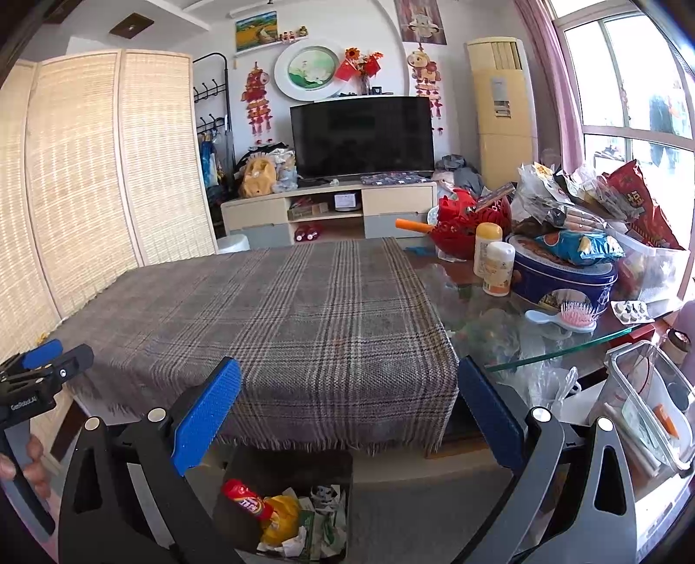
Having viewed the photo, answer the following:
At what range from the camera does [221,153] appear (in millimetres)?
1914

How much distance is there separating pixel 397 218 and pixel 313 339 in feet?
4.836

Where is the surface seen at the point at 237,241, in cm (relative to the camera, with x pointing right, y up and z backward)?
(-68.4, 27.4, -156.7)

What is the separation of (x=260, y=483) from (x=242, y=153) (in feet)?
7.724

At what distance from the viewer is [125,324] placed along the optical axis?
0.420 meters

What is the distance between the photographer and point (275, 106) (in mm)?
1831

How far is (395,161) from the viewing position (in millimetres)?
1871

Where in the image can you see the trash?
(304, 521)

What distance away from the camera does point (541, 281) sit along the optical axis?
0.347 m

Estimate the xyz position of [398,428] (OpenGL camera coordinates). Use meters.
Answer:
(0.066, -0.184, -0.306)

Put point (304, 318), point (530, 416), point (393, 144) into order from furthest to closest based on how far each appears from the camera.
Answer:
point (393, 144), point (304, 318), point (530, 416)

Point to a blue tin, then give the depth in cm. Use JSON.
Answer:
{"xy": [565, 278], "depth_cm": 31.3}

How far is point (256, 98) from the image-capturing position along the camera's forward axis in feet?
5.874

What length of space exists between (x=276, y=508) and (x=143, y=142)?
55.66 inches

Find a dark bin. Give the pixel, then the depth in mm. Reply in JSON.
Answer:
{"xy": [287, 473], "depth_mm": 437}

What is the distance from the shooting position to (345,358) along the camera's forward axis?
31.0cm

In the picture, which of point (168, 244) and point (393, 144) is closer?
point (168, 244)

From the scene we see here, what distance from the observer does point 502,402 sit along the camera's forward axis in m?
0.071

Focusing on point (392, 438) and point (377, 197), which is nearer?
point (392, 438)

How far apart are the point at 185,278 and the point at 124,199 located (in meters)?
0.667
